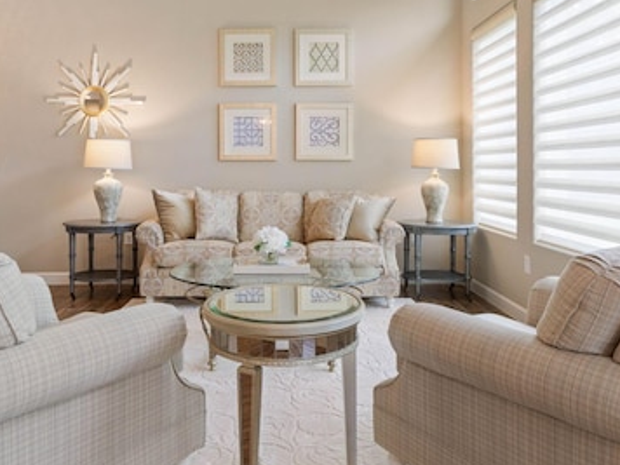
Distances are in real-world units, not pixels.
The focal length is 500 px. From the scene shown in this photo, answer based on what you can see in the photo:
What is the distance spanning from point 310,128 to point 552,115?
2.01 meters

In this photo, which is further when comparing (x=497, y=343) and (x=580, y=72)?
(x=580, y=72)

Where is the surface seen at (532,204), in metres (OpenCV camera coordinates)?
(1.44, -0.20, 3.43)

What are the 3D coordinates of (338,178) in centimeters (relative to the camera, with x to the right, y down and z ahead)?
(25, -50, 458)

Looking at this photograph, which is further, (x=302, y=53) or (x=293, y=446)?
(x=302, y=53)

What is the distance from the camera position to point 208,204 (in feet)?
13.4

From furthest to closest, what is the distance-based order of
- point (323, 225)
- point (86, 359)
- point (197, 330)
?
point (323, 225) > point (197, 330) > point (86, 359)

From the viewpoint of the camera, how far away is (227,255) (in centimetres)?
377

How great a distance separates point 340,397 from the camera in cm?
249

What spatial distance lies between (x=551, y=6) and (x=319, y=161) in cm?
215

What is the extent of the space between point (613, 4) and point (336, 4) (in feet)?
8.06

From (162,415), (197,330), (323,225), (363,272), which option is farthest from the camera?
(323,225)

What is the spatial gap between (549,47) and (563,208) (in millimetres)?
987

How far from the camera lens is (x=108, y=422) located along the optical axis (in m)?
1.46

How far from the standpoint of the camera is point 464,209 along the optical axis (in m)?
4.64

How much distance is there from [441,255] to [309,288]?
3089mm

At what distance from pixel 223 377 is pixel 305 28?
3125 mm

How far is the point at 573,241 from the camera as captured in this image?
120 inches

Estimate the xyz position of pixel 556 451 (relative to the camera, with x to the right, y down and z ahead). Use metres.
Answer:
(0.60, 0.53, 1.36)

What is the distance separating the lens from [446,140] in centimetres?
407

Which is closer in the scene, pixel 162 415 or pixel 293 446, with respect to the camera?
pixel 162 415

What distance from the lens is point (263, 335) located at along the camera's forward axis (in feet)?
4.47

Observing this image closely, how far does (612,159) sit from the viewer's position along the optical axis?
103 inches
